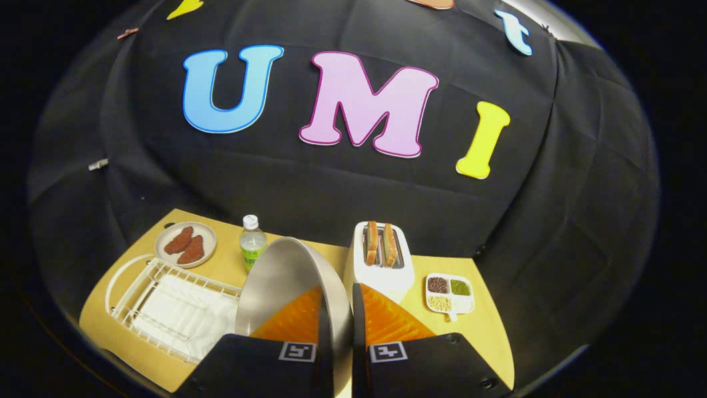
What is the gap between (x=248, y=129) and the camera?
1.715 ft

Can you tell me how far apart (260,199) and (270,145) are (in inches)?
7.72

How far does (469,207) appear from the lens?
736 mm

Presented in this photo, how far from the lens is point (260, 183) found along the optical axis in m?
0.608

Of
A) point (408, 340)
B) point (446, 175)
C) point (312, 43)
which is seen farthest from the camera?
point (446, 175)

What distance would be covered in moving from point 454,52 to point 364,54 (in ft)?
0.922

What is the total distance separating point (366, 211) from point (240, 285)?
0.445 metres

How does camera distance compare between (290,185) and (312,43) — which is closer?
(312,43)

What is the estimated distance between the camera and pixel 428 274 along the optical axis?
0.570 metres

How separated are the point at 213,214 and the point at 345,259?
494 mm

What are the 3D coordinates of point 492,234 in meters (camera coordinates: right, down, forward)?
(0.649, 0.189, 0.863)

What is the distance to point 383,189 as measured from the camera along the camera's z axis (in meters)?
0.655

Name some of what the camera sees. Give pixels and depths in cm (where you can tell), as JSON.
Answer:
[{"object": "yellow tabletop", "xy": [488, 343]}, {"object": "white cap", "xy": [250, 221], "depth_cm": 37.1}, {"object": "white wire dish rack", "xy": [171, 311]}, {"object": "black cloth wall", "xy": [328, 190], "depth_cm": 63.9}, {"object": "small white divided dish", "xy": [449, 293], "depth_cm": 49.3}, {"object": "white two-slot toaster", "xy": [380, 263], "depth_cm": 39.2}]

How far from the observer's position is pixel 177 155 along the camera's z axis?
0.528 m

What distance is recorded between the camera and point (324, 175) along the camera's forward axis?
0.615 meters

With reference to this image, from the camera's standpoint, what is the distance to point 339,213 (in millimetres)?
683

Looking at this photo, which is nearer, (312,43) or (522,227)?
(312,43)

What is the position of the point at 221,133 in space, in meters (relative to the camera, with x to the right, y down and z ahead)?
(-0.375, -0.215, 0.516)
